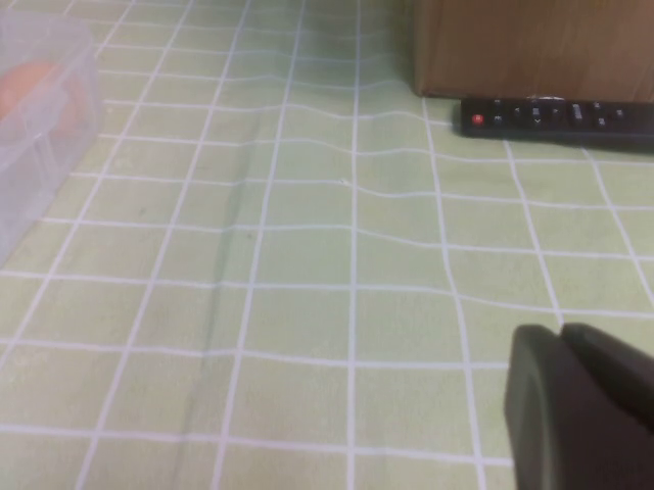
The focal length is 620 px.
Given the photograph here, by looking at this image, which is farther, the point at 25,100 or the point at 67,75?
the point at 67,75

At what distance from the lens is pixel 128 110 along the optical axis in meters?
0.395

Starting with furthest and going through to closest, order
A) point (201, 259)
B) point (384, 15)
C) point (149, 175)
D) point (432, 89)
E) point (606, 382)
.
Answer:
1. point (384, 15)
2. point (432, 89)
3. point (149, 175)
4. point (201, 259)
5. point (606, 382)

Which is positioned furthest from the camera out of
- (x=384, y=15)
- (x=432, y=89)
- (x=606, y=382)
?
(x=384, y=15)

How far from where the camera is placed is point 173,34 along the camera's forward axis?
0.474m

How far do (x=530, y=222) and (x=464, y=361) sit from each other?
10.4 cm

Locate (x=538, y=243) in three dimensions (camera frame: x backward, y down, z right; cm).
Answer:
(-31.4, -0.4, 11.1)

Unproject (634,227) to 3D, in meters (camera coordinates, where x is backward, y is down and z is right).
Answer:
(-0.325, -0.013, 0.164)

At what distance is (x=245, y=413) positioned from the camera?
0.239 m

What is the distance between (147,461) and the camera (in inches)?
8.84

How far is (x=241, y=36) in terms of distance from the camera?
0.473 m

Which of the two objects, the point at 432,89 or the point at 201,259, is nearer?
the point at 201,259

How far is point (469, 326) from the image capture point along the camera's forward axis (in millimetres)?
273

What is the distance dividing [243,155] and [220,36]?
157 millimetres

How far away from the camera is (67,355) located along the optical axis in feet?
0.845

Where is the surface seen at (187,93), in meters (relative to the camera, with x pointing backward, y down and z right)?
(-0.412, -0.106, -0.087)

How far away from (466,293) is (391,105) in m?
0.167

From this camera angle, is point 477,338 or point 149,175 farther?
point 149,175

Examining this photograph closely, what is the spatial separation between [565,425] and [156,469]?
0.179 meters

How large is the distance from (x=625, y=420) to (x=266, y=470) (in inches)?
6.53

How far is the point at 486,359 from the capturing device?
0.260 metres

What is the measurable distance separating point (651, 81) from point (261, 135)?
244mm

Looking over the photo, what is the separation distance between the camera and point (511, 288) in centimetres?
29.1
